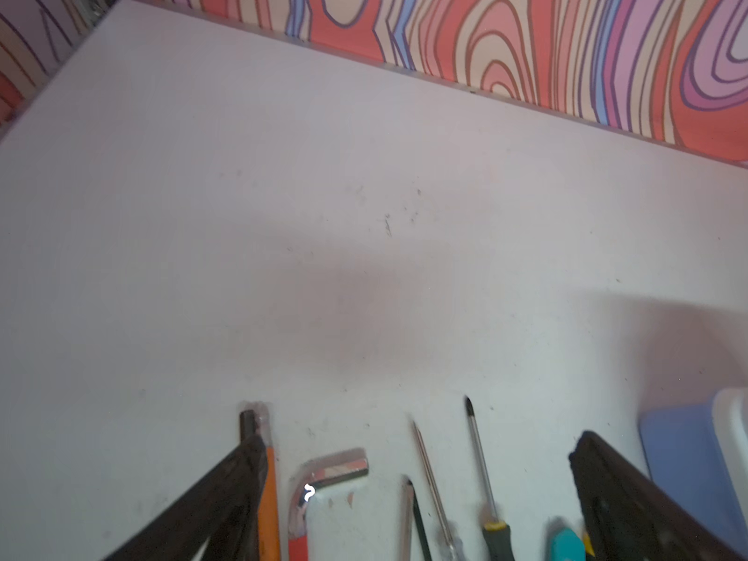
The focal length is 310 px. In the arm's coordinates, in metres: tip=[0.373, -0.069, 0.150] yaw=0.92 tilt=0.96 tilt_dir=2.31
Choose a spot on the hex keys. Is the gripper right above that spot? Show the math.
Hex keys: pixel (335, 468)
Where the gripper would land: (366, 453)
Gap right in the image: about -0.020 m
Gap up in the image: about -0.007 m
Image right, in the arm's axes = (cos(yaw), sin(yaw)) = (cos(0.92), sin(0.92)) = (0.606, 0.796)
Image up, in the arm's axes = (-sin(yaw), cos(yaw)) = (-0.796, 0.606)
Move = gap right * image right + gap up * image up = -0.020 * (0.606, 0.796) + (-0.007) * (-0.796, 0.606) = (-0.007, -0.020) m
Goal = tip + move = (0.373, -0.069) + (-0.007, -0.020) = (0.366, -0.089) m
Length of the move = sqrt((-0.007)^2 + (-0.020)^2) = 0.021 m
Lined up (within 0.02 m)? 0.021 >= 0.02, so no
